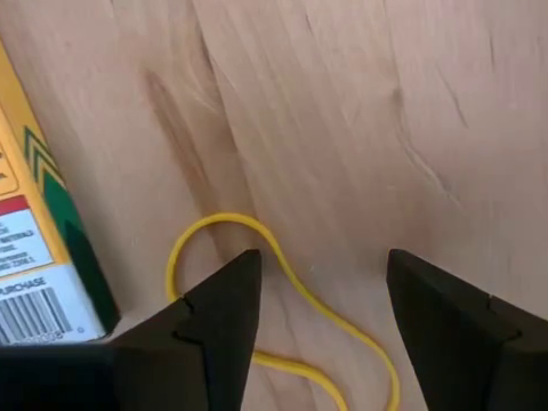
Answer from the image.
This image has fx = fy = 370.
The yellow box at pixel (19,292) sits 8.2 centimeters from the gripper's fingertips.
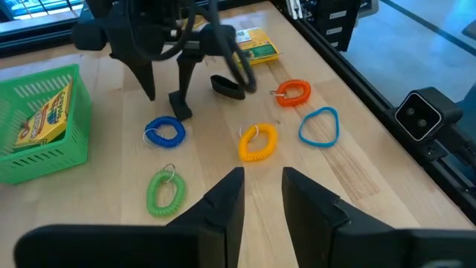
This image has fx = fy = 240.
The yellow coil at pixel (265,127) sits 20.2 centimeters from the gripper's fingertips.
